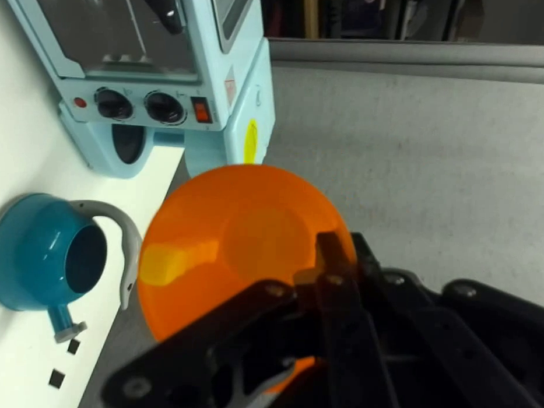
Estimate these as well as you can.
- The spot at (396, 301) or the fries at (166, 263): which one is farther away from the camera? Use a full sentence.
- Comparing the fries at (166, 263) and the spot at (396, 301), the more distant object is the fries at (166, 263).
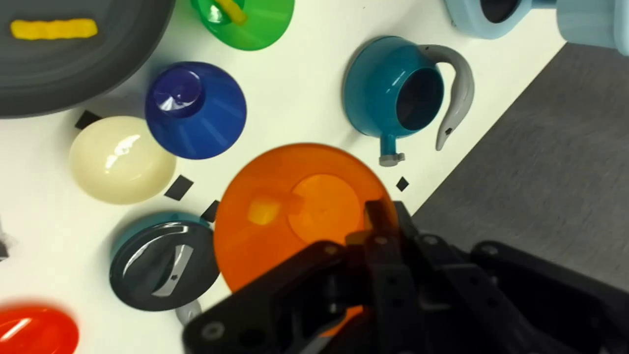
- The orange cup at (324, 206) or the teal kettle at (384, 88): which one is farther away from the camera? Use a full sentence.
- Comparing the teal kettle at (384, 88) and the orange cup at (324, 206), the more distant object is the teal kettle.
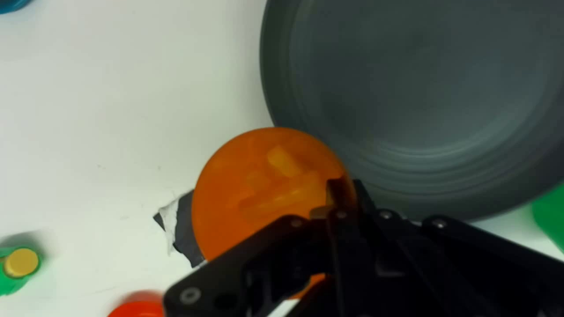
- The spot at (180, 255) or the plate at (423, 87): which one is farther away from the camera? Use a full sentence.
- Comparing the plate at (423, 87) and the spot at (180, 255), the more distant object is the spot at (180, 255).
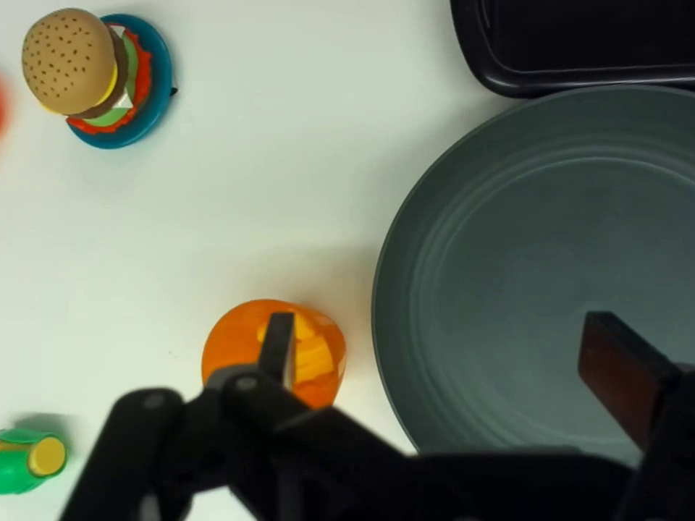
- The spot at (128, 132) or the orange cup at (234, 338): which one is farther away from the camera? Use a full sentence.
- Comparing the orange cup at (234, 338) and the spot at (128, 132), the more distant object is the spot at (128, 132).
